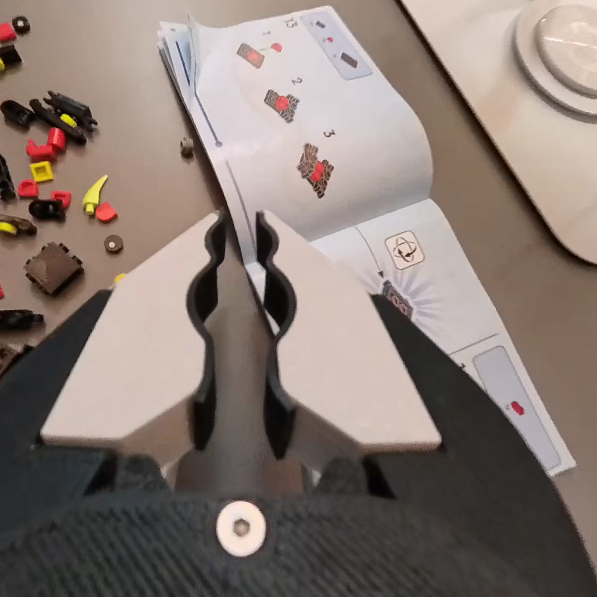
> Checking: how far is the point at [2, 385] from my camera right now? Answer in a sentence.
The estimated depth of the point at [2, 385] from the camera is 68 mm.
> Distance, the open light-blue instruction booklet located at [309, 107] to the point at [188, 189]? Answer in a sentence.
Between the open light-blue instruction booklet located at [309, 107] and the point at [188, 189], the distance is 70 mm.
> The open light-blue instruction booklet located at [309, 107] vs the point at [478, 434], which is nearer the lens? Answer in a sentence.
Comparing the open light-blue instruction booklet located at [309, 107] with the point at [478, 434], the nearer to the camera is the point at [478, 434].
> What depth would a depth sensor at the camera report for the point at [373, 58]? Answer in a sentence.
The camera is separated from the point at [373, 58] by 221 mm.
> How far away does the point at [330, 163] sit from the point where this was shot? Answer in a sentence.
The point at [330, 163] lies at roughly 180 mm from the camera.
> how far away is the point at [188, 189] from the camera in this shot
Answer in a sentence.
The point at [188, 189] sits 183 mm from the camera.
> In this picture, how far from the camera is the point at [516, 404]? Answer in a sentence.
The camera's distance to the point at [516, 404] comes out to 205 mm.
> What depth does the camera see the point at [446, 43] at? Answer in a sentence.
Looking through the camera, the point at [446, 43] is about 230 mm away.
